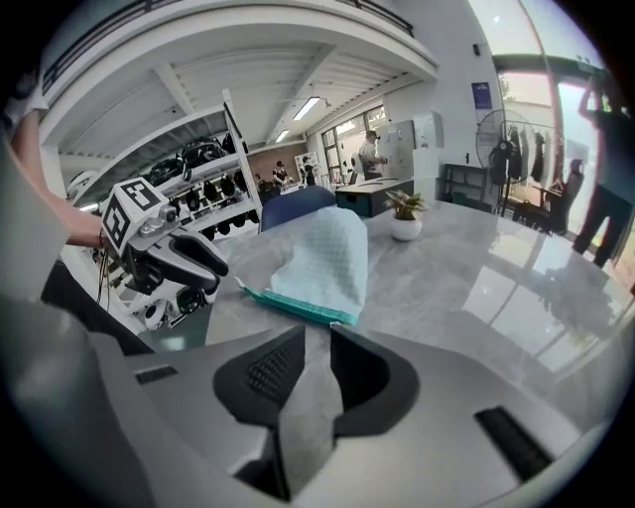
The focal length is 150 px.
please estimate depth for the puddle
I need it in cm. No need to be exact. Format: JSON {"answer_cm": null}
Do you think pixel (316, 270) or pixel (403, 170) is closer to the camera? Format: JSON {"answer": "pixel (316, 270)"}
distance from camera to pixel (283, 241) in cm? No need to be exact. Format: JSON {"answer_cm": 38}
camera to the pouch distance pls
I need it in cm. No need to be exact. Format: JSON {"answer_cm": 20}
